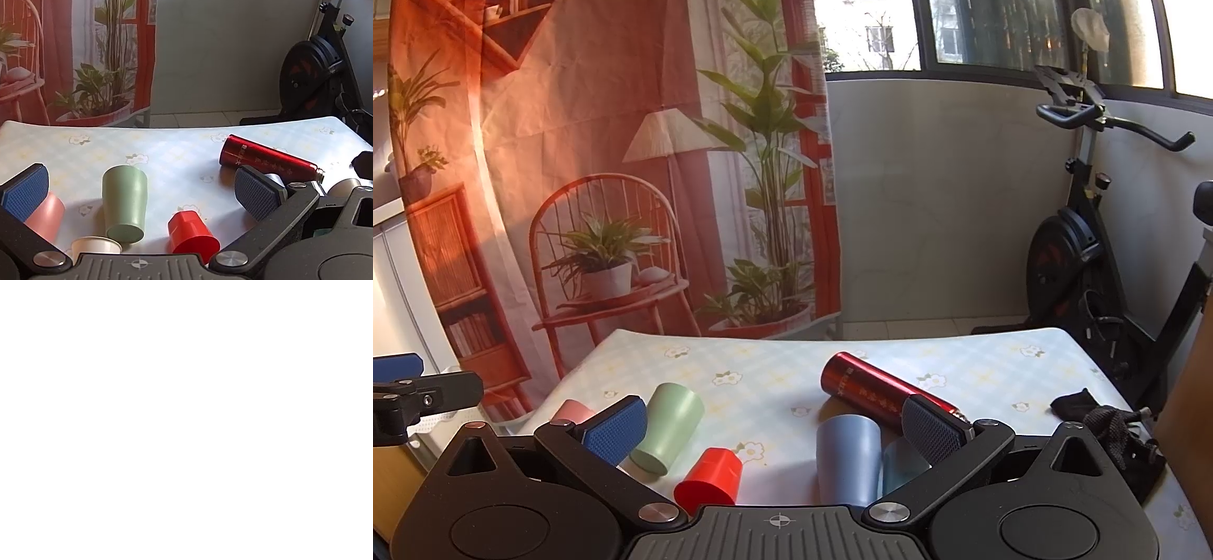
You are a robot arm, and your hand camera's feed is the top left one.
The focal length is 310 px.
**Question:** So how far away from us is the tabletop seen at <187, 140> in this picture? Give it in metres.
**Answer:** Roughly 0.640 metres from the viewpoint.

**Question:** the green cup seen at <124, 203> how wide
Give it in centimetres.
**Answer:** Something like 6.1 centimetres.

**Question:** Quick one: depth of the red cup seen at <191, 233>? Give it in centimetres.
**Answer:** Looks like 35.1 centimetres.

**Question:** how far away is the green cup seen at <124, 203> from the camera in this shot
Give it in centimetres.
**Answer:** 40.0 centimetres, roughly.

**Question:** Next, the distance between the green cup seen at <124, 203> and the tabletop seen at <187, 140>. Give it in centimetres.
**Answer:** approx 27.2 centimetres

